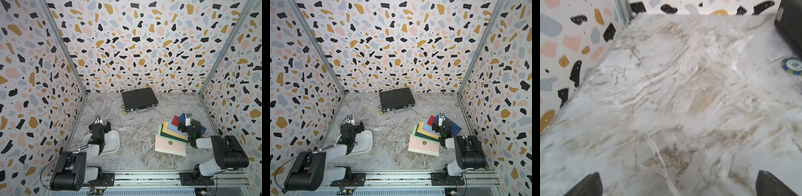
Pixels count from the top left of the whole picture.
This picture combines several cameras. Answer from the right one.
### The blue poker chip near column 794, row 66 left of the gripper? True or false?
false

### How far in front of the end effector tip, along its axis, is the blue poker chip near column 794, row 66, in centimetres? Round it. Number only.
19

